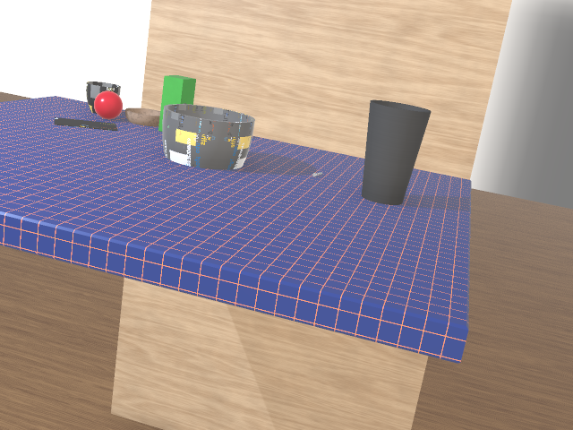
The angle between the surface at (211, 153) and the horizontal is 80°.
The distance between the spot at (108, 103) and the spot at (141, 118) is 2 in.
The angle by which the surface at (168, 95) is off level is 90°.
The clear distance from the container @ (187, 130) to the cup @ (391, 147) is 6 in.
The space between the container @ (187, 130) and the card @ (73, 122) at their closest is 5 in.
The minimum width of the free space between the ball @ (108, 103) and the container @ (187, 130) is 7 in.
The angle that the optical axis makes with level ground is 16°.
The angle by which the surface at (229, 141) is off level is 86°.
